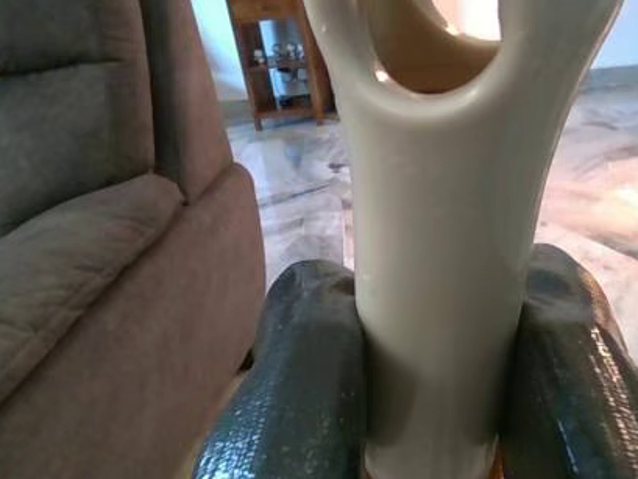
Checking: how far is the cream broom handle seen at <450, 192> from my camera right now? 6.4 centimeters
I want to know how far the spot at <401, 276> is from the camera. 7.1 centimeters
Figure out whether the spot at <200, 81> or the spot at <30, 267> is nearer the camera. the spot at <30, 267>
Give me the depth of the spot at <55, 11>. 94.7 centimeters
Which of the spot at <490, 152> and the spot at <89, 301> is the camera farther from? the spot at <89, 301>
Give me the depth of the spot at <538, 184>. 6.8 centimeters
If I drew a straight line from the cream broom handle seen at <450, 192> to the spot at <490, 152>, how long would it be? 0.6 centimeters
